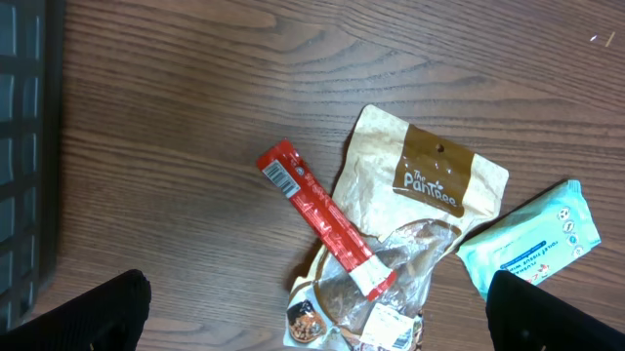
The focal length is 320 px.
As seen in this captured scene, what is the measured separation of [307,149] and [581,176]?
273mm

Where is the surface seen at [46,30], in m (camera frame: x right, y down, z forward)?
(-0.174, -0.095, 0.203)

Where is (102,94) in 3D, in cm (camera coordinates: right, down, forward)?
(-16.3, -6.3, 24.2)

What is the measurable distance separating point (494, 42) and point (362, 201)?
17.7 cm

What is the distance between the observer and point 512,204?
1.004 feet

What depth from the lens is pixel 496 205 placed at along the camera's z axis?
0.288m

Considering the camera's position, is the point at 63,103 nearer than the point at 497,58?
Yes

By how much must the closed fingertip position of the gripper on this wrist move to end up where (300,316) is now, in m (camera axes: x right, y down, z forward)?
(-0.011, 0.091, 0.185)

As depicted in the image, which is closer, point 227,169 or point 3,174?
point 3,174

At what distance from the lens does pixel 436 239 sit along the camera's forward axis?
278mm

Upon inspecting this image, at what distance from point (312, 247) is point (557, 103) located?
26.0cm

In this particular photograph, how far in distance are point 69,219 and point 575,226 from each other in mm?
453

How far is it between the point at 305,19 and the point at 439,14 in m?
0.111

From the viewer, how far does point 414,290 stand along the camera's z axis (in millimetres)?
288

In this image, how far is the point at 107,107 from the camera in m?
0.244

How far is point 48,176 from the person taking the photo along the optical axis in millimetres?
232

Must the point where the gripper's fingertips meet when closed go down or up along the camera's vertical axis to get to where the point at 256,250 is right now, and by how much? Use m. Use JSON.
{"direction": "down", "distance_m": 0.033}

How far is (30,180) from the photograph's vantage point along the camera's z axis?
0.209m

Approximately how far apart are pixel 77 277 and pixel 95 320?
10.54 inches

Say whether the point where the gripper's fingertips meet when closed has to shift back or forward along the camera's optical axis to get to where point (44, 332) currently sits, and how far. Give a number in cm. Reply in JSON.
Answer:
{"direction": "back", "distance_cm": 3.8}

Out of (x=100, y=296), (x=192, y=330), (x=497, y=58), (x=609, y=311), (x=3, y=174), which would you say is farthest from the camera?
(x=609, y=311)

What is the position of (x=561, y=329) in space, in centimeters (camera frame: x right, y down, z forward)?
(5.2, 3.2, 6.6)

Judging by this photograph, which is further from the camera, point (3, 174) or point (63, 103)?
point (63, 103)

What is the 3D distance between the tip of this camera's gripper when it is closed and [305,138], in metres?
0.184

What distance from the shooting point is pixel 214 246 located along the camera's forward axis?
11.04 inches

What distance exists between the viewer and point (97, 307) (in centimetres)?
6.8

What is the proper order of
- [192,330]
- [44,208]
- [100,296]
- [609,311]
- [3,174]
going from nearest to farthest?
[100,296], [3,174], [44,208], [192,330], [609,311]
